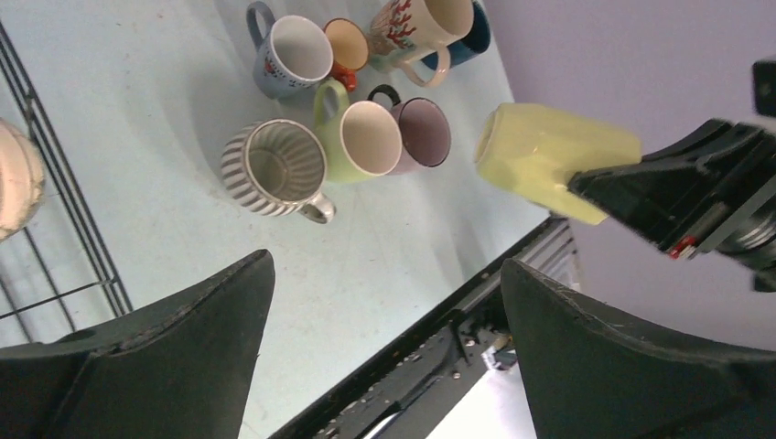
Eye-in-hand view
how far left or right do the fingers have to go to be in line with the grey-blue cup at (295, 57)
left by 0.100 meters
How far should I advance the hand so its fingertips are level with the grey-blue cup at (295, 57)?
0.325 meters
